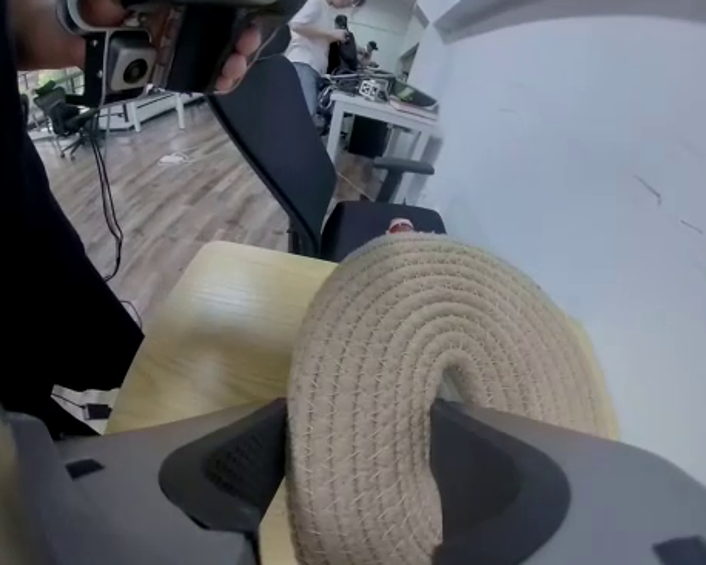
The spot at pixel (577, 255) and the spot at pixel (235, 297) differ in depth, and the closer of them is the spot at pixel (235, 297).
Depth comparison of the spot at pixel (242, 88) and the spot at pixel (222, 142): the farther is the spot at pixel (222, 142).
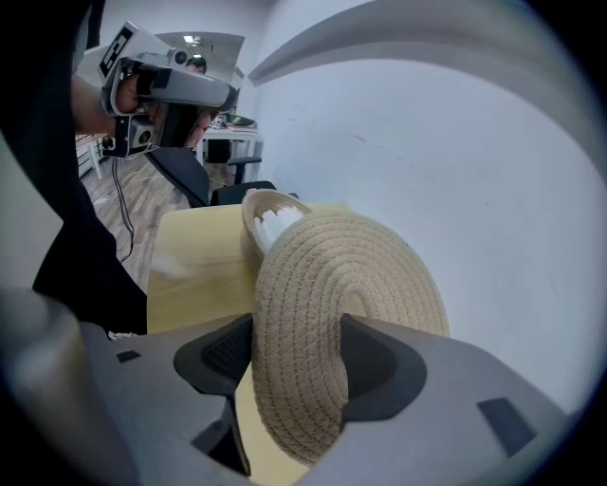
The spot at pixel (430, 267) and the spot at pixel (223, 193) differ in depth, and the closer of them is the spot at pixel (430, 267).
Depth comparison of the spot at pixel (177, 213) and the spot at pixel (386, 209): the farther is the spot at pixel (386, 209).
